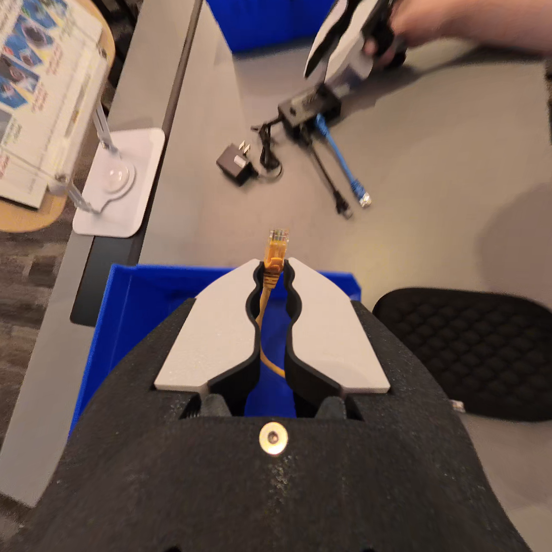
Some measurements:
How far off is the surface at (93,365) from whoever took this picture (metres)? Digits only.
0.260
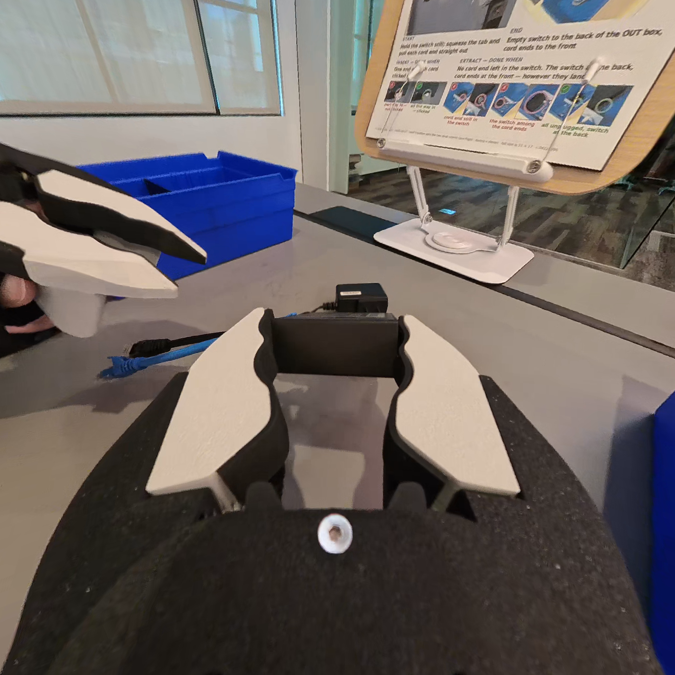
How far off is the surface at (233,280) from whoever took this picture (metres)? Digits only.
0.369
